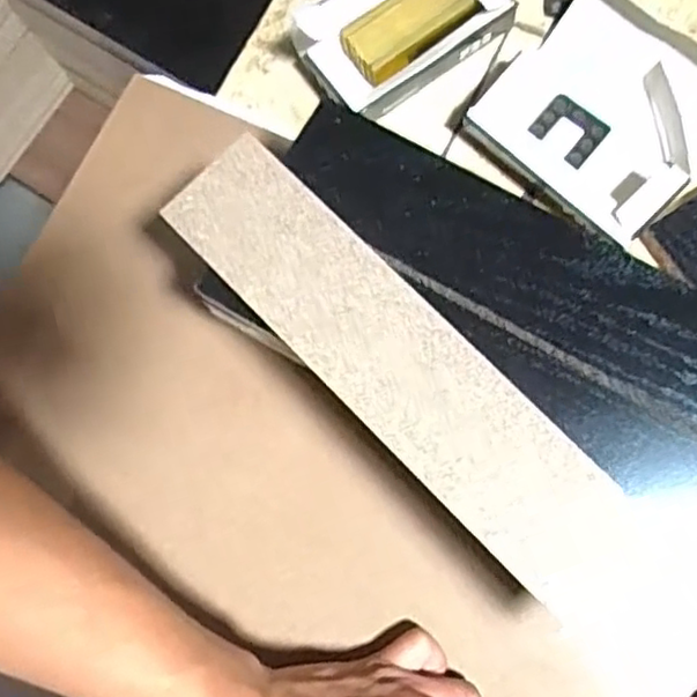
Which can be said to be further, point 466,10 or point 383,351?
point 466,10

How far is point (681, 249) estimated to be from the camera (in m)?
0.428

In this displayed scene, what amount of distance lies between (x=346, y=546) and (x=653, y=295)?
207 mm

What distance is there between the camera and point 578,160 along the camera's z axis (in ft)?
1.498

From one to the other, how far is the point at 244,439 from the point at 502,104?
0.830 ft

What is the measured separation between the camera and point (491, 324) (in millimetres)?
336

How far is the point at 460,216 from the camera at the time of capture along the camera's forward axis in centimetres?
34.3

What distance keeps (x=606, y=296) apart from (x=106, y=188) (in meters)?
0.318

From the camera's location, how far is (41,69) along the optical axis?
46.15 inches

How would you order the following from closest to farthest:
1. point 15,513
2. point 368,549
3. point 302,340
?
point 15,513 < point 302,340 < point 368,549

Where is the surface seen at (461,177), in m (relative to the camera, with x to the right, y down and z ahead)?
(0.052, -0.079, 0.345)

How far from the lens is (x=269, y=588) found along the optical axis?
1.353ft

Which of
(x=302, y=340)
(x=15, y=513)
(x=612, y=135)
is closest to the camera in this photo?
(x=15, y=513)

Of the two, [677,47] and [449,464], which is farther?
[677,47]

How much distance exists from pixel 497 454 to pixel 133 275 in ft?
0.890

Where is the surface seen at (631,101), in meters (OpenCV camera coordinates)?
(0.170, -0.149, 0.448)

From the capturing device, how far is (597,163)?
45.5cm

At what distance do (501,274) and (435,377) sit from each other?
0.192ft

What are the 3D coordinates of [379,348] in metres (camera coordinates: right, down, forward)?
(0.013, 0.000, 0.322)

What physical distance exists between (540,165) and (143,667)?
0.344m

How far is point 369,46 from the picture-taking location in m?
0.460

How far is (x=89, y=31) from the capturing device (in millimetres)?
991

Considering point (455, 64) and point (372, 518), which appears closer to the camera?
point (372, 518)
